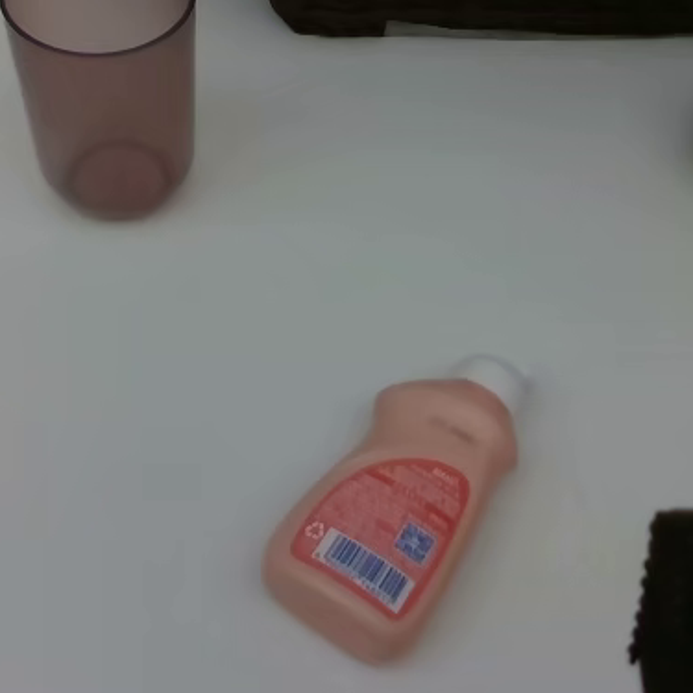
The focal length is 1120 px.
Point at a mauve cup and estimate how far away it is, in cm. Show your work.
Location: (98, 0)
Endpoints: (17, 72), (193, 72)
Size in pixels = 193 - 17 = 176 px
Actual size ≈ 6.3 cm
Depth = focal length · actual size / size in pixels = 1120 · 6.3 / 176 = 40.1 cm
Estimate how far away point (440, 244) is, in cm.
46.5
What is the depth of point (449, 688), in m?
0.36
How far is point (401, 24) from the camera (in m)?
0.53
